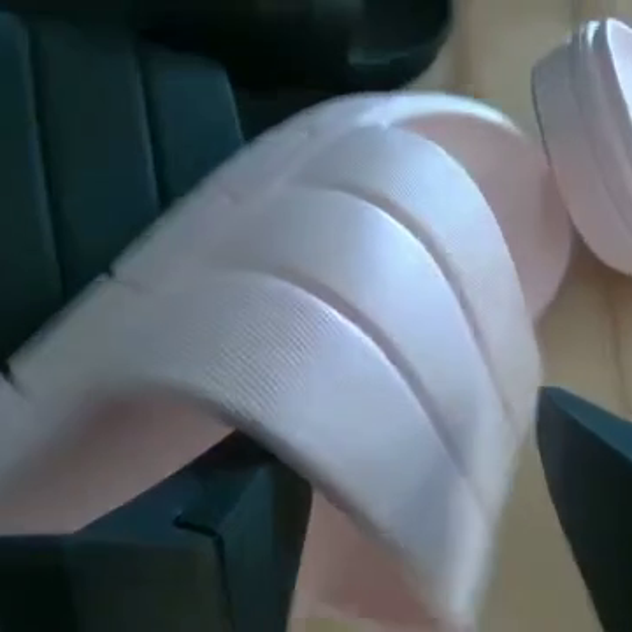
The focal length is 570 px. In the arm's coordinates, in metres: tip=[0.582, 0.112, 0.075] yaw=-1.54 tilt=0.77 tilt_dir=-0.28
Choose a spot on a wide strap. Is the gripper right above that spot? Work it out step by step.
Wide strap: at (337, 334)
Spot straight below the gripper: (443, 413)
Gap right in the picture ≈ -0.025 m
Gap up in the picture ≈ 0.007 m
Picture right, in the arm's axes = (cos(yaw), sin(yaw)) = (cos(-1.54), sin(-1.54)) = (0.031, -1.000)
Picture up, in the arm's axes = (-sin(yaw), cos(yaw)) = (1.000, 0.031)
Move = gap right × picture right + gap up × picture up = -0.025 × (0.031, -1.000) + 0.007 × (1.000, 0.031) = (0.006, 0.025) m
Goal = tip + move = (0.582, 0.112) + (0.006, 0.025) = (0.588, 0.137) m
Distance to move = √(0.006² + 0.025²) = 0.026 m
Lined up (within 0.02 m)? 0.026 ≥ 0.02, so no
